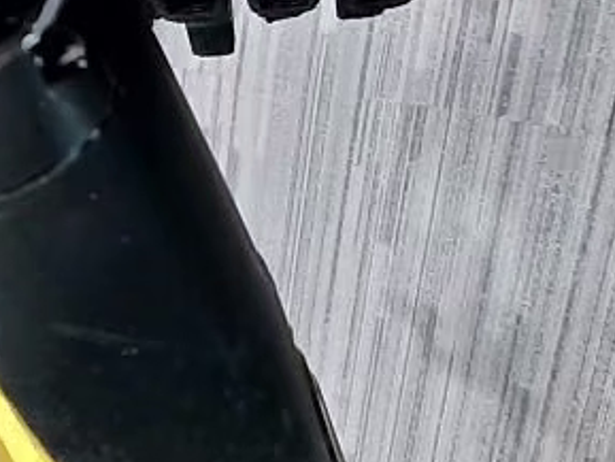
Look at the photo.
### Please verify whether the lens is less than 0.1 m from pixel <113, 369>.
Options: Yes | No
Yes

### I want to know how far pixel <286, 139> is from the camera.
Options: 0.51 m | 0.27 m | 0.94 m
0.94 m

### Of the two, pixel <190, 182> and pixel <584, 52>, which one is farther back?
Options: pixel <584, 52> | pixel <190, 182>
pixel <584, 52>

